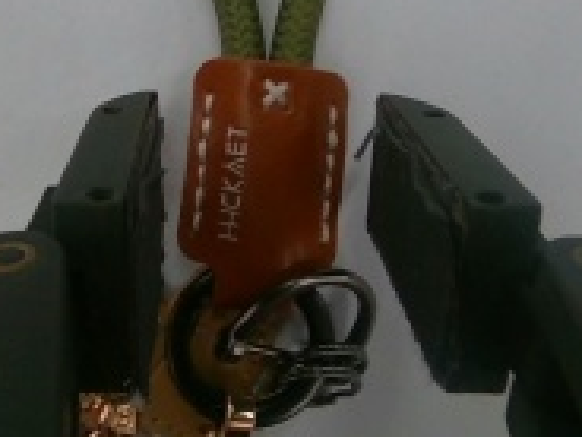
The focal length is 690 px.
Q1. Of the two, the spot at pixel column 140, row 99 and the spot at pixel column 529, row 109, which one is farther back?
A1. As for the spot at pixel column 140, row 99 and the spot at pixel column 529, row 109, the farther away is the spot at pixel column 529, row 109.

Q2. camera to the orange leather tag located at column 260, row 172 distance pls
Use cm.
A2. The range from the camera to the orange leather tag located at column 260, row 172 is 10.8 cm.

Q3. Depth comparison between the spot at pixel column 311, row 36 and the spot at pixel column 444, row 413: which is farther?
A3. Between the spot at pixel column 444, row 413 and the spot at pixel column 311, row 36, the one that lies farther from the camera is the spot at pixel column 444, row 413.

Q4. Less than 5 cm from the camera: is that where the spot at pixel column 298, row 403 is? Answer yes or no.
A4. no

